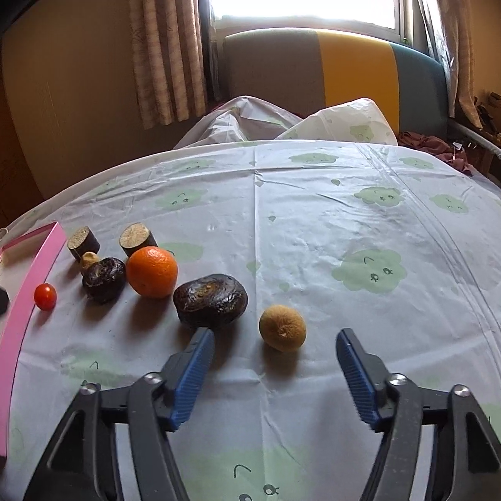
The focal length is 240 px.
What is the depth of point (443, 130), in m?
0.852
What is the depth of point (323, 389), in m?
0.120
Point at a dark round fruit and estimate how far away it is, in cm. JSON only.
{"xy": [210, 301], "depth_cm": 12.9}
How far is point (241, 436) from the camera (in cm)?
10.2
